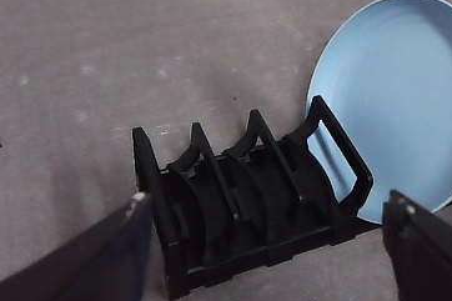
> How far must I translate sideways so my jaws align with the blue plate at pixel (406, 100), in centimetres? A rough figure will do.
Close to 12 centimetres right.
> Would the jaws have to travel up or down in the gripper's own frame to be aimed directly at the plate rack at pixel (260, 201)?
The gripper should go down.
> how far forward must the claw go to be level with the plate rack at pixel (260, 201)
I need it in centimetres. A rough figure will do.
Something like 33 centimetres.
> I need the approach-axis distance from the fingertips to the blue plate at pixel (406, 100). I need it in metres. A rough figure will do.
Around 0.36 metres to go.
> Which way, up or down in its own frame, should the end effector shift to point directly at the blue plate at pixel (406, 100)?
Shift down.
